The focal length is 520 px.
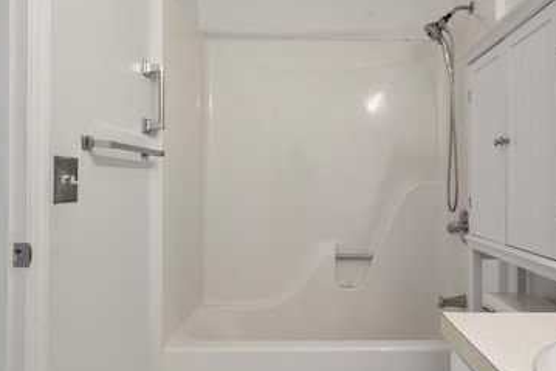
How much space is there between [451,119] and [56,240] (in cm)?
191

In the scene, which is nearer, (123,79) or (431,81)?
(123,79)

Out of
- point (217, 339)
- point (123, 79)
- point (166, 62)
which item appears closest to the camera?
point (123, 79)

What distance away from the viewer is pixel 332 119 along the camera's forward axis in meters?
3.04

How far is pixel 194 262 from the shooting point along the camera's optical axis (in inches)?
110

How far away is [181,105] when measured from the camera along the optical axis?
255 centimetres

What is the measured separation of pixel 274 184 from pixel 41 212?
186 cm

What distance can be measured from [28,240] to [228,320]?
5.80ft

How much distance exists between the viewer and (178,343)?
2180 millimetres

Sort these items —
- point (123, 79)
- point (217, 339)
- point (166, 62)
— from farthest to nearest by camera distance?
point (217, 339) → point (166, 62) → point (123, 79)

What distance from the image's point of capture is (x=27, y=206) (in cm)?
124

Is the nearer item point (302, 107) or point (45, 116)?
point (45, 116)

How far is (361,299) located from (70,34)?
200cm

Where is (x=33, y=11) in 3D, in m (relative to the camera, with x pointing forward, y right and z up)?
(1.24, -0.55, 0.40)

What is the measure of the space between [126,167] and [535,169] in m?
1.33

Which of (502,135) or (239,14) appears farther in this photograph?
(239,14)

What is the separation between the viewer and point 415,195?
286 centimetres

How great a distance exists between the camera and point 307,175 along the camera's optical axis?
9.99 feet

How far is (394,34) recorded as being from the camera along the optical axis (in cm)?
299

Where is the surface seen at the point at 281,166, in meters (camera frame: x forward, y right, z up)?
(3.05, 0.03, 0.11)

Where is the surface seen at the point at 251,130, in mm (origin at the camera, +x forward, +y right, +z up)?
(3056, -144, 321)

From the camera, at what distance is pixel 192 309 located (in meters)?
2.74

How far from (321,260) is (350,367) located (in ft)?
2.95
